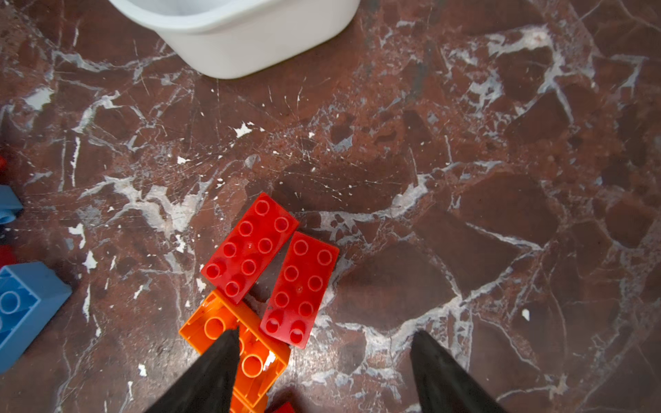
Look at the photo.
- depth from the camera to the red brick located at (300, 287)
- Close to 14.8 cm.
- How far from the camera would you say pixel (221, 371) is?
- Roughly 7.7 cm.
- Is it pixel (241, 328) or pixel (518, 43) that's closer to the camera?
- Pixel (241, 328) is the nearer one.
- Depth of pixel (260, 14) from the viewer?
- Somewhere near 12.1 cm.
